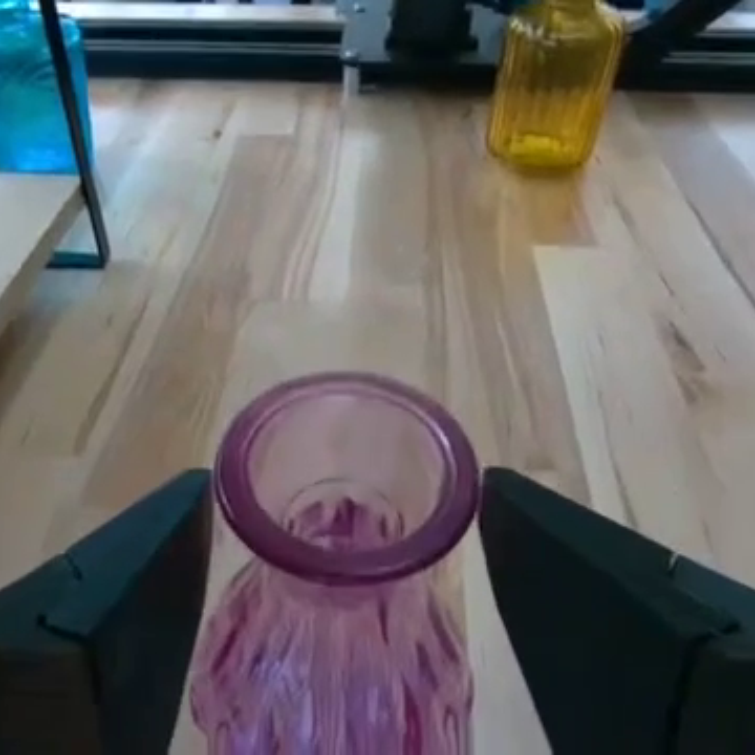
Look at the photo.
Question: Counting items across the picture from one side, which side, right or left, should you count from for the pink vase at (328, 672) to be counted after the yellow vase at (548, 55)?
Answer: Right.

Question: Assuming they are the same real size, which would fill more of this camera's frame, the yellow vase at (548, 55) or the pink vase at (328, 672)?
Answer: The pink vase.

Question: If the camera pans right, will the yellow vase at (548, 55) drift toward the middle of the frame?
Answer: Yes.

